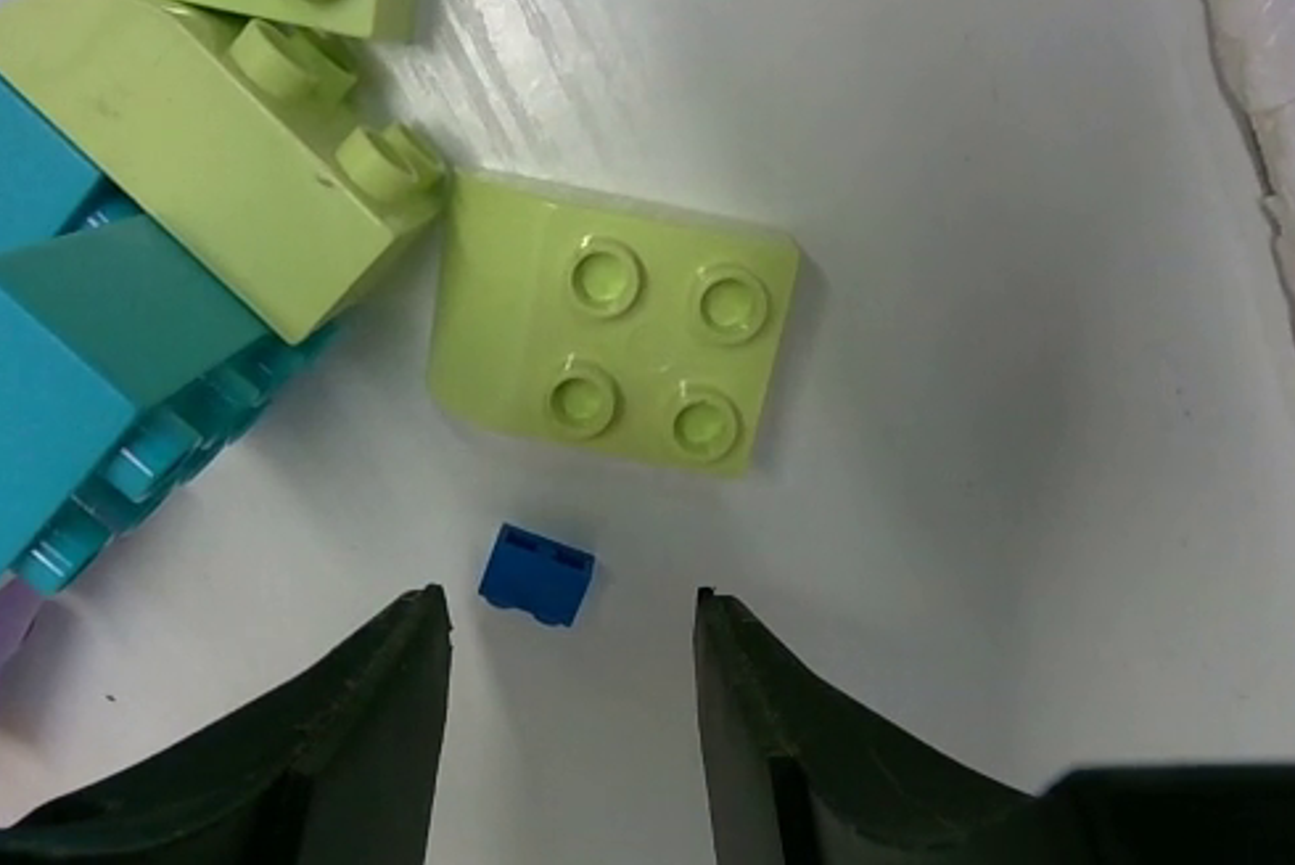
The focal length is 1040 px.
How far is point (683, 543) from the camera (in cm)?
16.3
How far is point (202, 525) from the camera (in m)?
0.167
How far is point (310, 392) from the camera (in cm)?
15.8
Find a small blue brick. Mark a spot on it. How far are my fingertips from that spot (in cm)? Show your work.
Where the fingertips would meet: at (568, 619), depth ≈ 14.9 cm
Small blue brick: at (537, 575), depth ≈ 15.9 cm
Ahead = object depth − fingertip depth = 15.9 − 14.9 = 1.0 cm
Right of the fingertips ≈ -0.5 cm
Down from the fingertips ≈ -0.6 cm
Straight-line distance = √(ahead² + right² + down²) = √(1.0² + (-0.5)² + (-0.6)²) = 1.3 cm
